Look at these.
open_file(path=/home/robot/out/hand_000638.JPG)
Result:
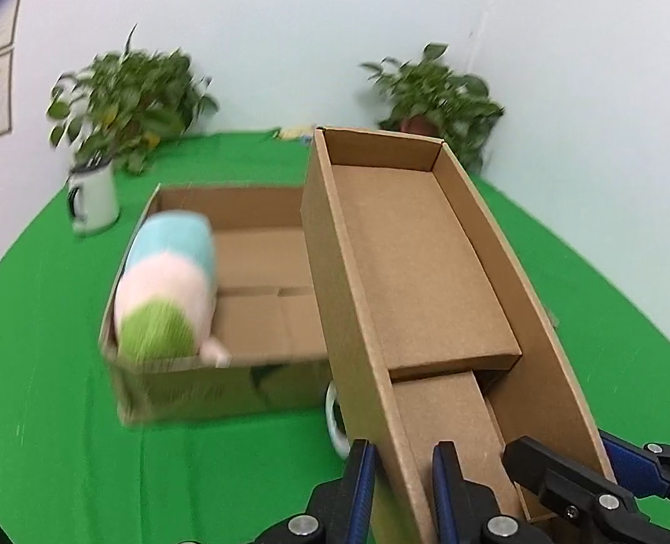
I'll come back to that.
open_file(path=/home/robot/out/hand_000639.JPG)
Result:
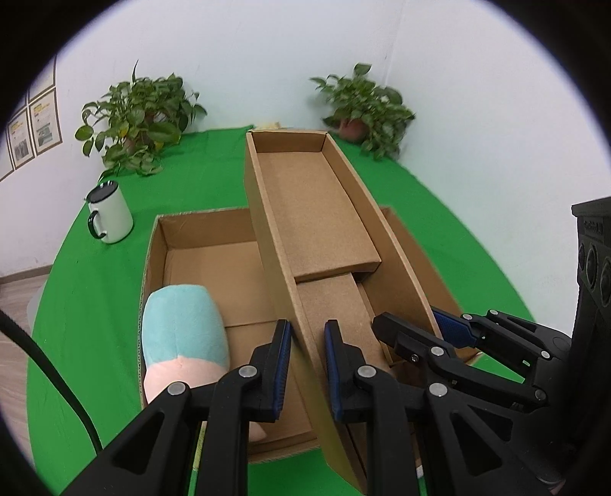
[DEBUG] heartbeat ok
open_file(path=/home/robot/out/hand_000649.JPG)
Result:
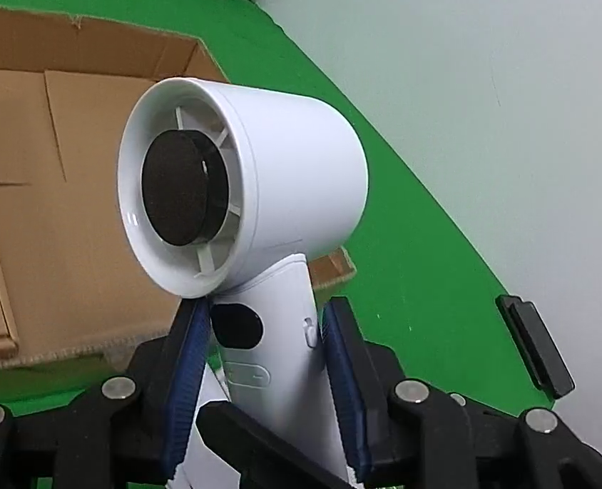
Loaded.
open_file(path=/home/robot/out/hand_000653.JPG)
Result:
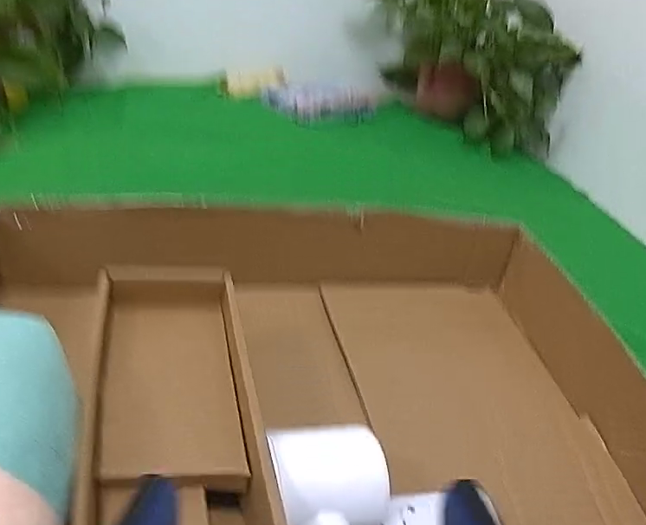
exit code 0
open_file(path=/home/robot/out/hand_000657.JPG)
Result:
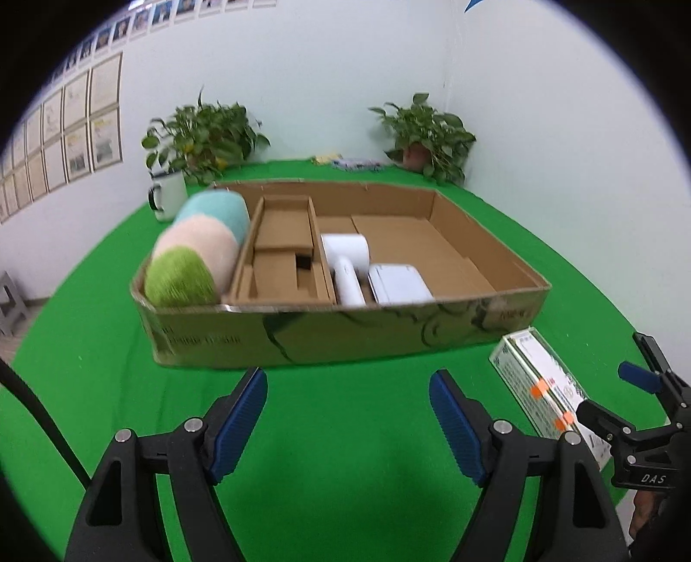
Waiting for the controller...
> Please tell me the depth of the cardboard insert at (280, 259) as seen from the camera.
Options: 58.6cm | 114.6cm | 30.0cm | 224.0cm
30.0cm
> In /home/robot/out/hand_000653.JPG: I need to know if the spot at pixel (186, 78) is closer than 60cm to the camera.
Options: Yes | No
No
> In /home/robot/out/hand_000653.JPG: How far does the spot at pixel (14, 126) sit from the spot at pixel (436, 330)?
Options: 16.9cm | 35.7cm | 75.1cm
75.1cm
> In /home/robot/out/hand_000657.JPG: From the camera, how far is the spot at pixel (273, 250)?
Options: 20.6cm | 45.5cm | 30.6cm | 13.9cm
30.6cm
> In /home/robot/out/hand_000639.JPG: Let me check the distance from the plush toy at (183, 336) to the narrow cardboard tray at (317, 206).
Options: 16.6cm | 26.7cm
16.6cm
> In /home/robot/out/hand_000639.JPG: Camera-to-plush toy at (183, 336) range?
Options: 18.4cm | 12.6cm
18.4cm
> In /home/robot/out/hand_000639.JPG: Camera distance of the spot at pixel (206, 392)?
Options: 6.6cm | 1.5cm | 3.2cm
6.6cm
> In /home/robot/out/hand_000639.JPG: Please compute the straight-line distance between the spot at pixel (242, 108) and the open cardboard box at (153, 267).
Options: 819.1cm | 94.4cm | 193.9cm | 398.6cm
94.4cm
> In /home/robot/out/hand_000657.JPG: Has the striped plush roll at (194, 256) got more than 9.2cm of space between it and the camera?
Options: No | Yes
Yes
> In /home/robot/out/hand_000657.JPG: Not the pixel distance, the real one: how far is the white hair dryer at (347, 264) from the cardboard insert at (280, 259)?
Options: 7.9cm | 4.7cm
7.9cm
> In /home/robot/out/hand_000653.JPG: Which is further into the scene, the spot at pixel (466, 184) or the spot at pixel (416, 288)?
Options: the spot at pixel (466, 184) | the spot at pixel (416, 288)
the spot at pixel (466, 184)
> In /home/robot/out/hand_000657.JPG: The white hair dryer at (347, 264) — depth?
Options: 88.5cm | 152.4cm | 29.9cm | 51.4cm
29.9cm
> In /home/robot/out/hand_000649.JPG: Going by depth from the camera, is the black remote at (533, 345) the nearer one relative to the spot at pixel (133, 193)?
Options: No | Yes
No
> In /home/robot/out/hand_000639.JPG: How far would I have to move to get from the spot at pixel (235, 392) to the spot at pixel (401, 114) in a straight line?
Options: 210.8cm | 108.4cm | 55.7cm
108.4cm
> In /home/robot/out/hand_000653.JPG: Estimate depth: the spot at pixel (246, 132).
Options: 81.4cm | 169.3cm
81.4cm
